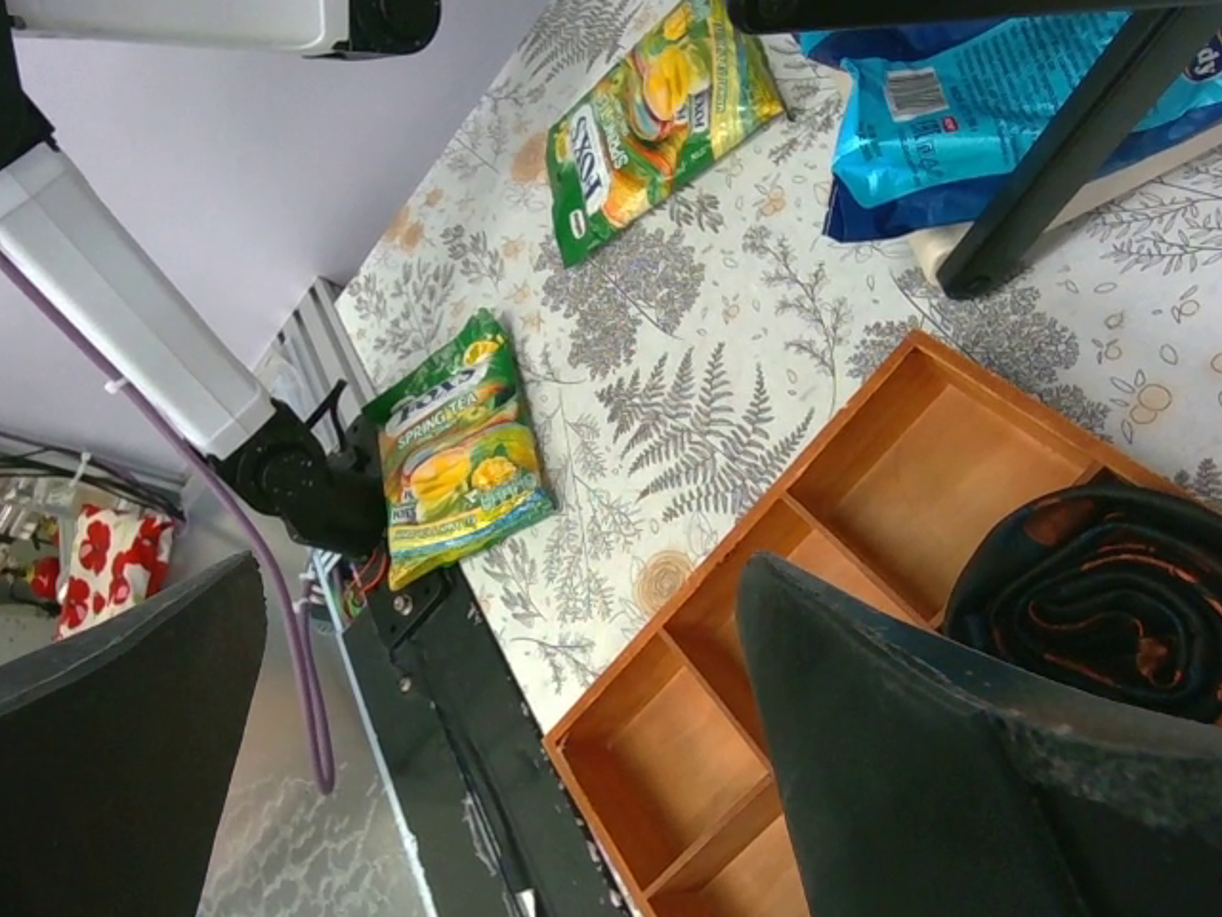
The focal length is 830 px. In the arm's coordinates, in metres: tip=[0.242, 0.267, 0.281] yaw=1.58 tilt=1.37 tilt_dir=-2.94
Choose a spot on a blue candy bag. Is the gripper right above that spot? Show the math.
Blue candy bag: pixel (965, 85)
Going straight down, the gripper lands at: (970, 714)
Gap right in the image ≈ 0.069 m
Gap up in the image ≈ 0.238 m
Image right, in the arm's axes = (cos(yaw), sin(yaw)) = (cos(1.58), sin(1.58)) = (-0.009, 1.000)
Image up, in the arm's axes = (-sin(yaw), cos(yaw)) = (-1.000, -0.009)
Move = gap right × image right + gap up × image up = 0.069 × (-0.009, 1.000) + 0.238 × (-1.000, -0.009) = (-0.239, 0.067) m
Goal = tip + move = (0.242, 0.267) + (-0.239, 0.067) = (0.003, 0.334) m
Distance to move = √((-0.239)² + 0.067²) = 0.248 m
Lined up (within 0.02 m)? 0.248 ≥ 0.02, so no
